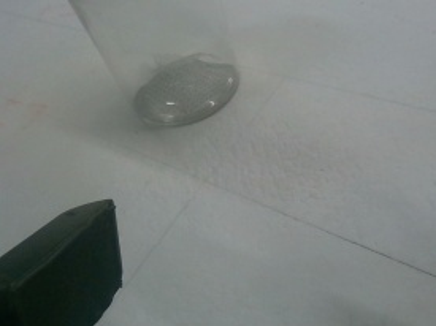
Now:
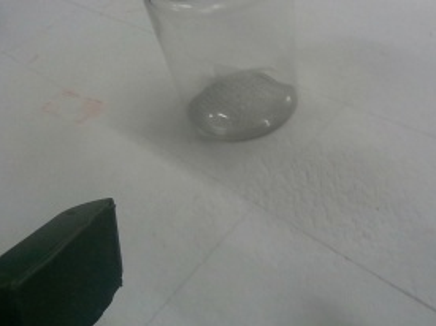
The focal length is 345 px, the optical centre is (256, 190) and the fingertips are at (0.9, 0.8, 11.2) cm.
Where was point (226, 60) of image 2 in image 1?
[164, 49]
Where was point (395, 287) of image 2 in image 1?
[343, 238]
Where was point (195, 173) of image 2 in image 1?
[145, 161]
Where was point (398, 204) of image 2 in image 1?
[341, 163]
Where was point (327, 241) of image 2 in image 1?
[276, 205]
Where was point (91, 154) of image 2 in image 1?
[39, 157]
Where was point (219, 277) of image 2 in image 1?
[175, 255]
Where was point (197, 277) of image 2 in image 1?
[153, 258]
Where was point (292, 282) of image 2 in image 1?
[245, 248]
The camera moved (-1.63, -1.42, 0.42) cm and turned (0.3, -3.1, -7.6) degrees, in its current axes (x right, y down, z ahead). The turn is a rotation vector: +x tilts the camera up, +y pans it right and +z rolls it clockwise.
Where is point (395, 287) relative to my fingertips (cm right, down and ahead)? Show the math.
Match in image 1: (343, 238)
Lens distortion: small
Without the rotation = (343, 238) rotated by (-0.3, 3.1, 7.6) degrees = (356, 253)
Shift in x = 356 - 395 = -39 px
Pixels from centre = 356 - 256 = 100 px
Depth = (focal length * move right - pixels from centre * move ahead) / shift = (345 * (-1.63) - 100 * 0.42) / (-39) = (-562.35 - 42) / (-39) = -604.35 / (-39) = 15.5 cm
Right of the camera = (x - centre x) * depth / focal length = (395 - 256) * 15.5 / 345 = 6.2 cm
Down from the camera = (y - centre y) * depth / focal length = (287 - 190) * 15.5 / 345 = 4.4 cm
From the fingertips = (right, down, depth) - fingertips = (6.2, 4.4, 15.5) - (0.9, 0.8, 11.2) = (5.3, 3.6, 4.3) cm
Is that point where the fingertips would close? no
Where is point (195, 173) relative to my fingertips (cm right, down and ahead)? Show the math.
Match in image 1: (145, 161)
Lens distortion: small
Without the rotation = (145, 161) rotated by (-0.3, 3.1, 7.6) degrees = (170, 150)
Shift in x = 170 - 195 = -25 px
Pixels from centre = 170 - 256 = -86 px
Depth = (focal length * move right - pixels from centre * move ahead) / shift = (345 * (-1.63) - (-86) * 0.42) / (-25) = (-562.35 - (-36.12)) / (-25) = -526.23 / (-25) = 21.0 cm
Right of the camera = (x - centre x) * depth / focal length = (195 - 256) * 21.0 / 345 = -3.7 cm
Down from the camera = (y - centre y) * depth / focal length = (173 - 190) * 21.0 / 345 = -1.0 cm
From the fingertips = (right, down, depth) - fingertips = (-3.7, -1.0, 21.0) - (0.9, 0.8, 11.2) = (-4.6, -1.8, 9.8) cm
Is that point where the fingertips would close? no
